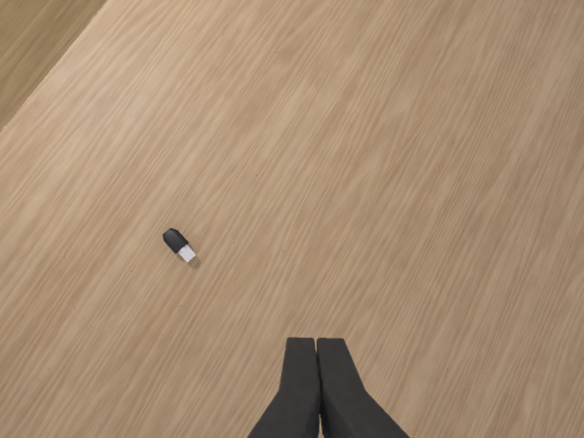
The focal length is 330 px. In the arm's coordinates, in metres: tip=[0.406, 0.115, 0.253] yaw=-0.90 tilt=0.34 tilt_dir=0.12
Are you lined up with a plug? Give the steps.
Plug: at (178, 244)
Where the gripper would land: (255, 283)
Gap right in the image ≈ -0.082 m
Gap up in the image ≈ 0.042 m
Image right, in the arm's axes = (cos(yaw), sin(yaw)) = (cos(-0.90), sin(-0.90)) = (0.622, -0.783)
Image up, in the arm's axes = (-sin(yaw), cos(yaw)) = (0.783, 0.622)
Move = gap right * image right + gap up * image up = -0.082 * (0.622, -0.783) + 0.042 * (0.783, 0.622) = (-0.018, 0.090) m
Goal = tip + move = (0.406, 0.115) + (-0.018, 0.090) = (0.388, 0.205) m
Distance to move = sqrt((-0.018)^2 + 0.090^2) = 0.092 m
Lined up (within 0.02 m)? 0.092 >= 0.02, so no
